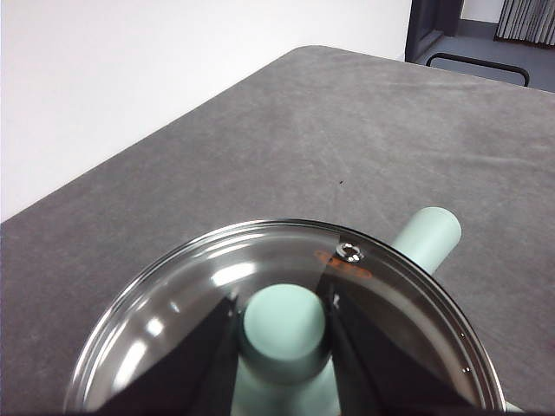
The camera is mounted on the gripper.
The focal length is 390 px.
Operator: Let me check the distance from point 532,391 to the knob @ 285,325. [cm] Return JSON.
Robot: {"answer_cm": 26.6}
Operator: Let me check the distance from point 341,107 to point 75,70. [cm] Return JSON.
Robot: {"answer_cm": 36.5}
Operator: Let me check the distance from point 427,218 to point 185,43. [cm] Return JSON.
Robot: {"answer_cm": 46.9}
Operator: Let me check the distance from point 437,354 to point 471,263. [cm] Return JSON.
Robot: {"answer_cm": 23.8}
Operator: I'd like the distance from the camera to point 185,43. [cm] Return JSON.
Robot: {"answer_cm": 57.6}
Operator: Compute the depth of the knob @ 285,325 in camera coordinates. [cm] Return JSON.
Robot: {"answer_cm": 12.0}
